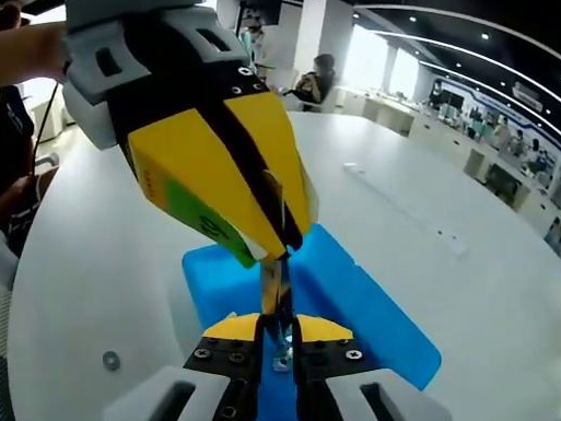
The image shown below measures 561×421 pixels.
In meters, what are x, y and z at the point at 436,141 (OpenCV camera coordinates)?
(1.671, -0.739, 1.987)

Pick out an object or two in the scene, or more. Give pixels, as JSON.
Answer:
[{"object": "tweezers", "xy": [275, 278]}]

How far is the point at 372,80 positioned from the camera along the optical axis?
390.9 cm

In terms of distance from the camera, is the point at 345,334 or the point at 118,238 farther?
the point at 118,238

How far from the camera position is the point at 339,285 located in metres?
0.186

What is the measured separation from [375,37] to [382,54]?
0.395 meters

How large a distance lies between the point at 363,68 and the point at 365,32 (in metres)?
0.828

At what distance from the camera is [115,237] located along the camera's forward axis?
8.49 inches

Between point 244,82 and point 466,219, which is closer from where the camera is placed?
point 244,82

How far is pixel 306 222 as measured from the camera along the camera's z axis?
0.064 metres

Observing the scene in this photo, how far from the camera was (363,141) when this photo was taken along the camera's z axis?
661 mm

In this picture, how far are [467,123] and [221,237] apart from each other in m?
5.618

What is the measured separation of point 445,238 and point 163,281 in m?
0.399

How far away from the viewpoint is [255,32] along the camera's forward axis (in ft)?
4.964

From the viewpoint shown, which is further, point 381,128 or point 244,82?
point 381,128

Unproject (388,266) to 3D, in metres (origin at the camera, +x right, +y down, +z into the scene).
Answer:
(0.128, 0.066, 0.247)

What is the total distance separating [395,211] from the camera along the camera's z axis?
0.349m

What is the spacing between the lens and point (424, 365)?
109 millimetres
